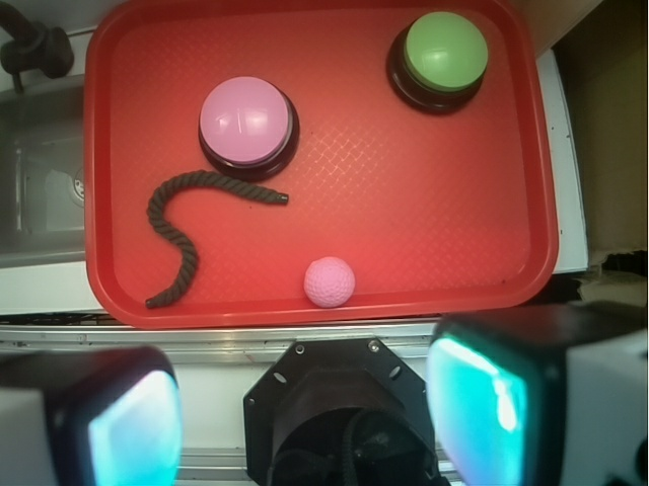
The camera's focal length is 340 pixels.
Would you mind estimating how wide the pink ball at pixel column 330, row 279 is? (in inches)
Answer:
1.7 in
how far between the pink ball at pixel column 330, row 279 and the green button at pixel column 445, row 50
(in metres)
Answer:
0.216 m
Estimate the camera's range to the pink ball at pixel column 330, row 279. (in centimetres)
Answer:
26.8 cm
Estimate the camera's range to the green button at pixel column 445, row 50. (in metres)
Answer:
0.270 m
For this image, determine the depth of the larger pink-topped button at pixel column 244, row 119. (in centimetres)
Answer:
26.1 cm
